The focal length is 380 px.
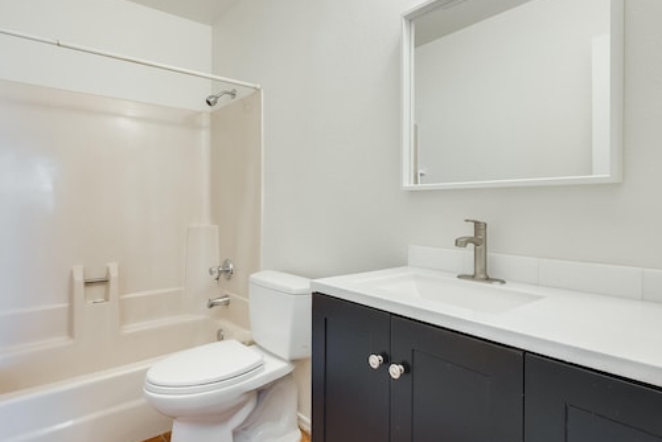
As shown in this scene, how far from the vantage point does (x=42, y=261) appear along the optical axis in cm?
220

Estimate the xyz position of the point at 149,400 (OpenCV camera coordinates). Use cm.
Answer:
(-66, 65, 140)

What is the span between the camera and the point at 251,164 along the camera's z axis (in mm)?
2339

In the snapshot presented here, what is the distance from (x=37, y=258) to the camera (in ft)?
7.16

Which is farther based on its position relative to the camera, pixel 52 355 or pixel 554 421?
pixel 52 355

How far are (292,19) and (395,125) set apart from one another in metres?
0.96

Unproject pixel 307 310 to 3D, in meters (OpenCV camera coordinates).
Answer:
(-0.10, 0.38, 1.67)

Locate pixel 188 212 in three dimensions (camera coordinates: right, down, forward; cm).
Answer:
(-103, -6, 274)

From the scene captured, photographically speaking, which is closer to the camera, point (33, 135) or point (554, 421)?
point (554, 421)

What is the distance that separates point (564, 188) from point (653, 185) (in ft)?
0.63

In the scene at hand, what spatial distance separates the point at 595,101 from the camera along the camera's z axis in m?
1.02

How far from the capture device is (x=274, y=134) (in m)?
2.14

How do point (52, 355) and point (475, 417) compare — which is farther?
point (52, 355)

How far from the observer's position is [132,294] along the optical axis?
2480 mm

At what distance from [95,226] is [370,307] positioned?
208 centimetres

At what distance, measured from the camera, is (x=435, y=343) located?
86 centimetres

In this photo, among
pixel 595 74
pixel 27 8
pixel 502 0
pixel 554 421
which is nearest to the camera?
pixel 554 421

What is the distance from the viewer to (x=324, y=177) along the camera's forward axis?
182 centimetres

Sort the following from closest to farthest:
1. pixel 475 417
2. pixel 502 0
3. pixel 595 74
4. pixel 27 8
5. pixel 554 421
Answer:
pixel 554 421, pixel 475 417, pixel 595 74, pixel 502 0, pixel 27 8

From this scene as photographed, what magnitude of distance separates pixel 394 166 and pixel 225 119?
156 cm

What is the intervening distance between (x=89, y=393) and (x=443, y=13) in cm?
214

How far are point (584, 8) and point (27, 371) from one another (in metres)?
2.89

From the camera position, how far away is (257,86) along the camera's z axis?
2.19 metres
